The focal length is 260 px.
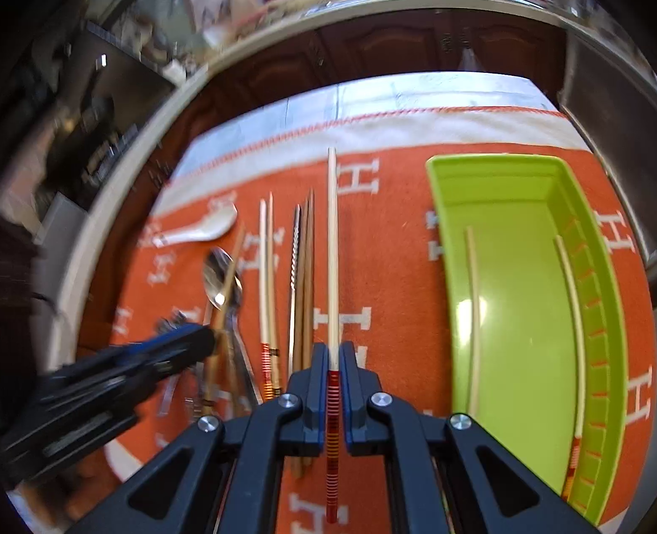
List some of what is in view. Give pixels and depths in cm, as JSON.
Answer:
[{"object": "lime-green plastic tray", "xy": [495, 169], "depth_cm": 15.2}]

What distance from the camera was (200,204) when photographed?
0.323 m

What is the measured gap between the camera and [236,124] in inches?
16.42

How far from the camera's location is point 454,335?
11.0cm

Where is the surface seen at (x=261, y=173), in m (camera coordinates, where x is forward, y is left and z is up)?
(0.298, 0.083, 0.116)

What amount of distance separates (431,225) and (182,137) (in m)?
0.649

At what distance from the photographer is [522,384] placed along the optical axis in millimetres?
118

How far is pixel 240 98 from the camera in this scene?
68.9 centimetres

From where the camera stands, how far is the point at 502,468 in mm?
41

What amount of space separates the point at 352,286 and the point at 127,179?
50.4cm

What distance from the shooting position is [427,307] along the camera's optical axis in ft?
0.545

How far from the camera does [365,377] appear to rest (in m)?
0.092

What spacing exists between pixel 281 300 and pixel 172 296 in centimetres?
16.0

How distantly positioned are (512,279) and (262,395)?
207 mm

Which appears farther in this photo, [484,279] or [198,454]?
[484,279]

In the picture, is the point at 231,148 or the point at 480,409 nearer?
the point at 480,409

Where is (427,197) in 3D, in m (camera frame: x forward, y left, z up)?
(0.202, -0.084, 0.060)

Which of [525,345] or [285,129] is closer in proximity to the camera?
[525,345]
